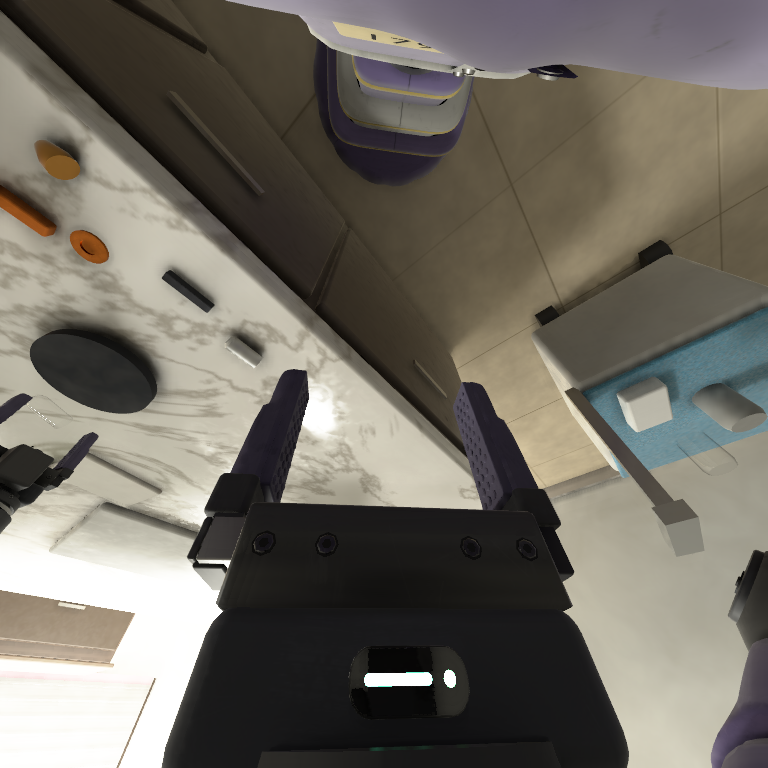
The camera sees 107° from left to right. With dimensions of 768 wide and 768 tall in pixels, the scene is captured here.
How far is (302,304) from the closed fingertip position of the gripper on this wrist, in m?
0.329

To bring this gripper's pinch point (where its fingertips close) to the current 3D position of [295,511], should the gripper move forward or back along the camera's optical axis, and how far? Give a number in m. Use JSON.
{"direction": "back", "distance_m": 0.066}

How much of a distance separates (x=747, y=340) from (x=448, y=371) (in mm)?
896

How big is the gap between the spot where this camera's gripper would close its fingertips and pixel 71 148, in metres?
0.409

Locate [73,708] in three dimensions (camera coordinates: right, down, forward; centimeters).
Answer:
(-281.7, 294.4, 254.4)

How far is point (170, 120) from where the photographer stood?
15.72 inches

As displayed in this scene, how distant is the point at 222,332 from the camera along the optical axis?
0.402 meters

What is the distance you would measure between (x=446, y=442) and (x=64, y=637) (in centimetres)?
357.7

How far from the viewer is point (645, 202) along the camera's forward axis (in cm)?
106.0

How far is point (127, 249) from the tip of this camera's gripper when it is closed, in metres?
0.398

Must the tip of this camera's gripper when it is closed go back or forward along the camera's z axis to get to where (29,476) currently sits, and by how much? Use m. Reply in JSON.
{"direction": "forward", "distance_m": 0.156}

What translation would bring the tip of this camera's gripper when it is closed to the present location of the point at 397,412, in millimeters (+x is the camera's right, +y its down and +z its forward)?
(25, 49, 382)

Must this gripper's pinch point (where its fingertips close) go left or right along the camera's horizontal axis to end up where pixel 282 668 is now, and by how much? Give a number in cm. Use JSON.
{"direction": "left", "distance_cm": 1.6}

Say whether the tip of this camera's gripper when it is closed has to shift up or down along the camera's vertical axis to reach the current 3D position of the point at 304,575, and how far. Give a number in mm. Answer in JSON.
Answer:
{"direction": "down", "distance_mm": 35}

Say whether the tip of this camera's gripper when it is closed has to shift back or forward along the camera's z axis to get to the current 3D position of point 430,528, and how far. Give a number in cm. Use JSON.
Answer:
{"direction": "back", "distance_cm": 6.6}

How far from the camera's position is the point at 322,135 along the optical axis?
92.1cm

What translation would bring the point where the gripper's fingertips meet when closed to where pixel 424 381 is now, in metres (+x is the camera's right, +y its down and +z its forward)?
(0.110, -0.009, 0.631)

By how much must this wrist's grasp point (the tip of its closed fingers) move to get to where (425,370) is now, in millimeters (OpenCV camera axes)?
(123, -43, 700)

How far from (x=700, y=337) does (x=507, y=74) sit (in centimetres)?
111.1

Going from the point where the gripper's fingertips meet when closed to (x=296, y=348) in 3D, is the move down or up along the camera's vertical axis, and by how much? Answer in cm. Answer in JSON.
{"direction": "up", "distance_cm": 5.6}
